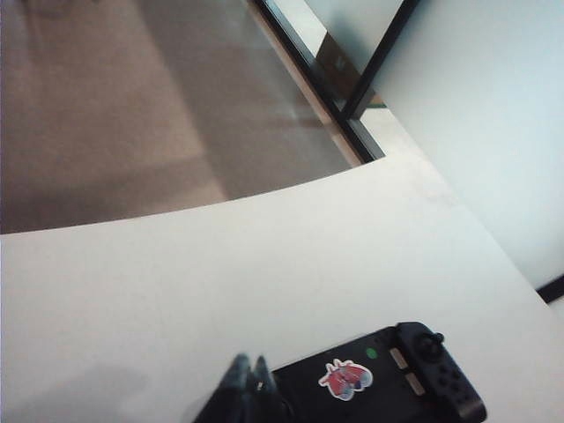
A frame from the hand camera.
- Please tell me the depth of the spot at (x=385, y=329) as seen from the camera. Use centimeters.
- 39.5 centimeters
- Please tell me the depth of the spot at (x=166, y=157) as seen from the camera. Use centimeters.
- 140.6 centimeters
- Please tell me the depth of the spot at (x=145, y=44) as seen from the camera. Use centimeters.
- 174.6 centimeters
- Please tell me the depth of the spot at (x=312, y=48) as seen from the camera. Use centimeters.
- 212.6 centimeters
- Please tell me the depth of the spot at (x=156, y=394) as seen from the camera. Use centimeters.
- 32.1 centimeters
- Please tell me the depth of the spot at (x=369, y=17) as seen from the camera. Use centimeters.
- 164.2 centimeters
